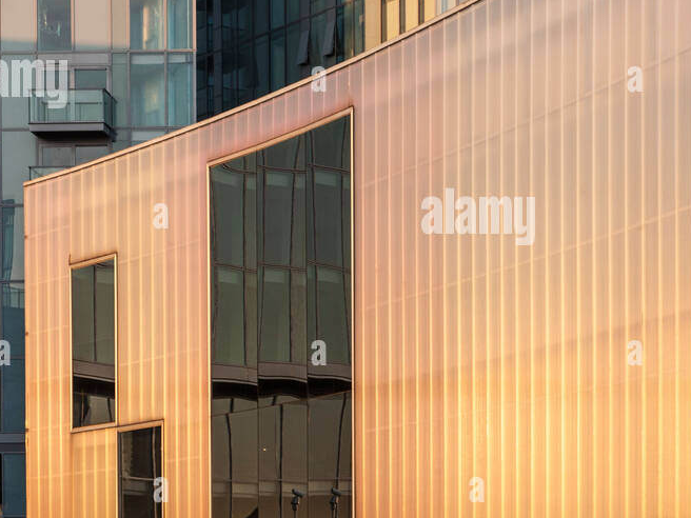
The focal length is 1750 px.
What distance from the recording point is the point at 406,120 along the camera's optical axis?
28017 millimetres

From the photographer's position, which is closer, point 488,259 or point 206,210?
point 488,259

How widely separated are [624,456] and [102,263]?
17191mm

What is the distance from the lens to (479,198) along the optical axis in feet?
85.6

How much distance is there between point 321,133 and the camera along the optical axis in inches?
1207

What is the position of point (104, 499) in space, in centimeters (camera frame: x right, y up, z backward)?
(-498, -500, -3677)

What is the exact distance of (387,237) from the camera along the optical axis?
28.5 metres

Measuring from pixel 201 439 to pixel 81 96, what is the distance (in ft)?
110

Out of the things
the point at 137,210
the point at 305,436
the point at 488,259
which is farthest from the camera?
the point at 137,210

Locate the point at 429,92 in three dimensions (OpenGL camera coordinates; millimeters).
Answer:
(1311, 2615, -27398)

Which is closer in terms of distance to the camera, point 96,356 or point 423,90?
point 423,90

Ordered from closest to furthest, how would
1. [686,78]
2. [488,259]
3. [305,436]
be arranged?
[686,78] < [488,259] < [305,436]

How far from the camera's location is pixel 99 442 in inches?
1460

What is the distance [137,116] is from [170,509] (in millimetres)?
32930

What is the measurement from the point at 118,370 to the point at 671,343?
17.3 m

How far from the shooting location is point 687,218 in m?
21.4

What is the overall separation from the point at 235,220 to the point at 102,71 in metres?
33.8

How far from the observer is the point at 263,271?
106 feet

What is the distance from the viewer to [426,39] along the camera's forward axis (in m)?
27.6

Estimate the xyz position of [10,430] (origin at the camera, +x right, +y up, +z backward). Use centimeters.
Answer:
(-1206, -618, -6416)

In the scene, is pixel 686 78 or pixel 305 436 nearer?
pixel 686 78

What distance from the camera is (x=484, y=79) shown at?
26.1 metres

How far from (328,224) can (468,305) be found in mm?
4768
